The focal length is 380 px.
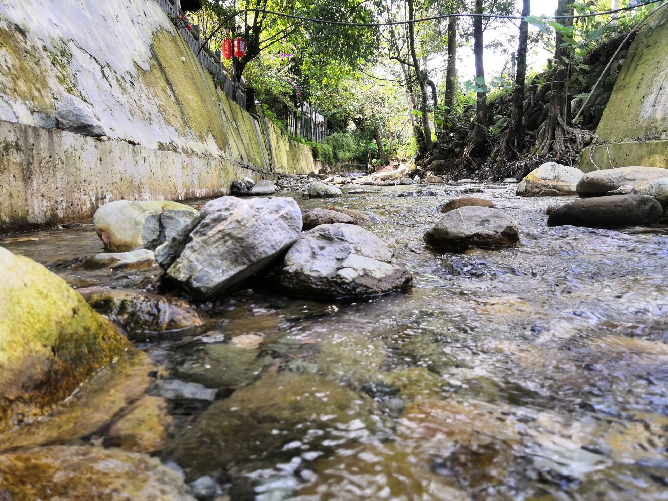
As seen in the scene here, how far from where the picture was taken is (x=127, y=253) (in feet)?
8.95

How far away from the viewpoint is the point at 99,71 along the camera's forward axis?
4781 millimetres

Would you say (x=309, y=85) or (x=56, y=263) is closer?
(x=56, y=263)

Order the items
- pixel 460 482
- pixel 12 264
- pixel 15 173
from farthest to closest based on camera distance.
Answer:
1. pixel 15 173
2. pixel 12 264
3. pixel 460 482

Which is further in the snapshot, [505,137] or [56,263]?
[505,137]

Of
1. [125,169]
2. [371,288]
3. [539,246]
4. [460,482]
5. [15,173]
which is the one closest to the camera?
[460,482]

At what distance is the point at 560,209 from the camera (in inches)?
171

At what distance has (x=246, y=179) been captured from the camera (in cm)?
982

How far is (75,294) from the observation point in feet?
4.72

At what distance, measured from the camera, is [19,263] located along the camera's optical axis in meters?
1.27

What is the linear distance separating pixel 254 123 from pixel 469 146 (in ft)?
27.9

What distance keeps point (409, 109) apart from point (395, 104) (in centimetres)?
696

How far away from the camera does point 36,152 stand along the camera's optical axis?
3145mm

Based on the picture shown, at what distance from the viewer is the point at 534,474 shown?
91 centimetres

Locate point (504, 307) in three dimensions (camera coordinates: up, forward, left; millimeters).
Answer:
(-306, 2080, -924)

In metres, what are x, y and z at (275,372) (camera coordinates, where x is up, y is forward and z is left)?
(-0.46, 1.44, 0.22)

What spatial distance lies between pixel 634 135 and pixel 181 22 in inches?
405

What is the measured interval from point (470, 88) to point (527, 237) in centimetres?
750

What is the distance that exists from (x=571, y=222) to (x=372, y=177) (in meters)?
16.9

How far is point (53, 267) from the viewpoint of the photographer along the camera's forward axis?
245 cm

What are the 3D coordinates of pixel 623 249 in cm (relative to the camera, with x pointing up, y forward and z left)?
(0, 322, -243)

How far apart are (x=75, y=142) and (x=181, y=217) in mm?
1244
